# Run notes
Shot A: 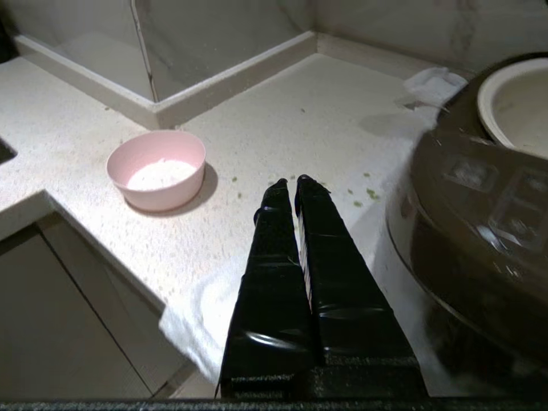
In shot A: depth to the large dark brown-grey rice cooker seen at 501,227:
16.2 cm
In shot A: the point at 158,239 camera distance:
41.3 cm
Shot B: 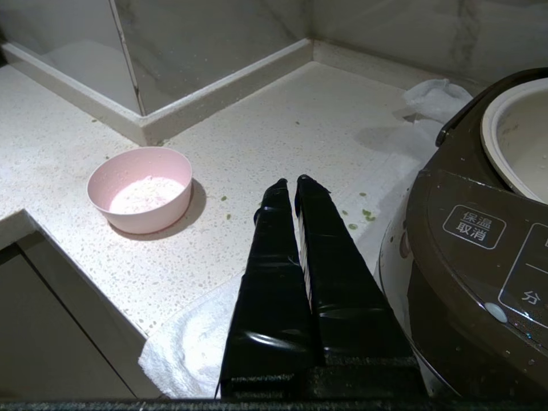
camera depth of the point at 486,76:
58.8 cm
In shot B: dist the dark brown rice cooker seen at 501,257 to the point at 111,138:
55.3 cm
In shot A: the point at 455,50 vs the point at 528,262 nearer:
the point at 528,262
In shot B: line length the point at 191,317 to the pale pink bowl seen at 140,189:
20.7 cm
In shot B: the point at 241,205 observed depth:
45.4 cm
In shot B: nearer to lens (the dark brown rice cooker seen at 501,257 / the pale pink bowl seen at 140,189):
the dark brown rice cooker
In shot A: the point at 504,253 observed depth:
15.4 cm
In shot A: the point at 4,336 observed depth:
54.5 cm
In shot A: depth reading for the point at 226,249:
40.2 cm
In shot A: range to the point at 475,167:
18.8 cm
